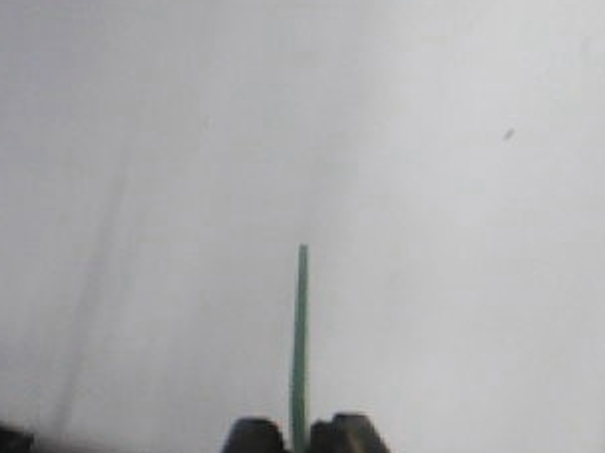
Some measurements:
The spot at (0, 372) — depth, in inches? Number only. 13.2
Estimate how far from the lens the spot at (267, 14) is. Use inches. Number only. 12.6
The spot at (331, 255) is how far from the camera, in inches? Number only. 11.7
How far does the spot at (267, 14) sit from the spot at (108, 281), in inches? Number only. 4.0
Is it the spot at (520, 318) or the spot at (108, 281) that's farther from the camera? spot at (108, 281)
What's the depth to the spot at (249, 336), in inches? Number only. 11.9
Between the spot at (188, 277) and the spot at (331, 255), how far is it, in inches? Number only. 1.9
How much distance separates the camera from the spot at (188, 277), in inches? Number only. 12.4
